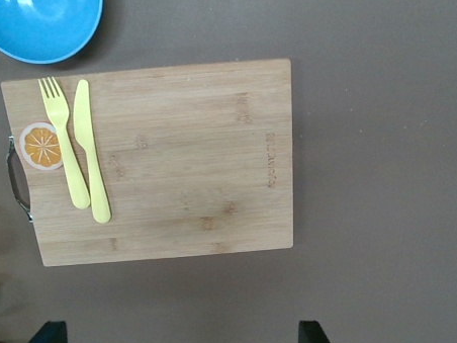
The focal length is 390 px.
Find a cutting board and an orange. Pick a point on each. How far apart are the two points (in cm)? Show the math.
Cutting board: pixel (195, 139), depth ~ 46.4 cm
Orange: pixel (39, 144), depth ~ 45.6 cm
Gap across the image ~ 18.2 cm
Depth gap = 46.4 - 45.6 = 0.8 cm
Total distance = sqrt(gap across the image**2 + depth gap**2) = sqrt(18.2**2 + 0.8**2) = 18.2 cm
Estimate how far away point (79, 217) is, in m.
0.489
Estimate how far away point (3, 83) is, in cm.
43.9
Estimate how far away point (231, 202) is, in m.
0.490
